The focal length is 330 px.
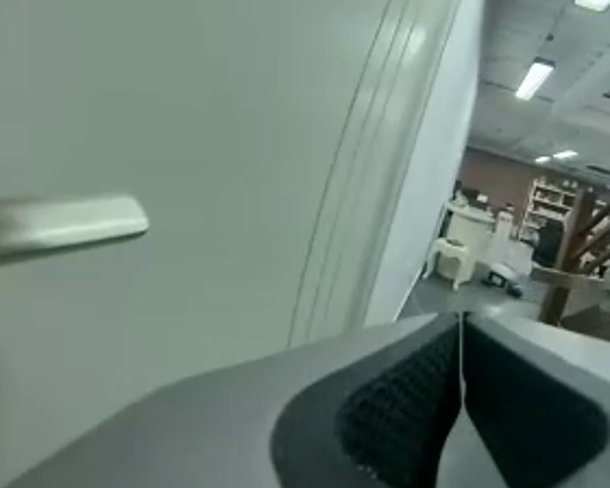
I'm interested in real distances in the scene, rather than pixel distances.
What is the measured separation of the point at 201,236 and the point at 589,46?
3114 millimetres

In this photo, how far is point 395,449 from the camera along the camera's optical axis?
0.084 meters

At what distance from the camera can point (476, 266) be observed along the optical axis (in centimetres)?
325.9

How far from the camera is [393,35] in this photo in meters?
0.490

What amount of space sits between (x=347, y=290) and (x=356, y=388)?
76.0cm

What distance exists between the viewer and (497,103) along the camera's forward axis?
307.7cm

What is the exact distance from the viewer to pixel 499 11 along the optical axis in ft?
6.193

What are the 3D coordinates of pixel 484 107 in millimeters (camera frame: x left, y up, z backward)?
(-2038, 1583, -3241)

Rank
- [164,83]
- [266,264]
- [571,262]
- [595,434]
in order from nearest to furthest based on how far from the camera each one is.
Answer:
[595,434], [164,83], [266,264], [571,262]

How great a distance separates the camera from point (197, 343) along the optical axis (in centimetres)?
36.1

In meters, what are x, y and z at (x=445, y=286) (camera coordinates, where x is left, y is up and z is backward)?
(-1.279, -0.453, -2.999)

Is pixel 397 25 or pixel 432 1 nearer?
pixel 397 25

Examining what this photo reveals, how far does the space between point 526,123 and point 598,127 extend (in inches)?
33.88

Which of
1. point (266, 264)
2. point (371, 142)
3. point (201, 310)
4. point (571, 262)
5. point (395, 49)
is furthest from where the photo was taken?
point (571, 262)

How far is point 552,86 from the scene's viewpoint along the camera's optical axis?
2563 millimetres

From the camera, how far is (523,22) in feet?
6.073

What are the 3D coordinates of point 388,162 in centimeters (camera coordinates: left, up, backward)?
(-19.4, 19.4, -77.0)

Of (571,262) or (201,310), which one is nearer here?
(201,310)

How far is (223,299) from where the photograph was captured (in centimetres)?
38.1

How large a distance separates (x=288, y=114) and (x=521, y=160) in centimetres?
404.9

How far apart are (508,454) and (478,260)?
3675 millimetres

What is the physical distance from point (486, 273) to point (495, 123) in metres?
1.818

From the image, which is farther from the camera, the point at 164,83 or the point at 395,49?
the point at 395,49
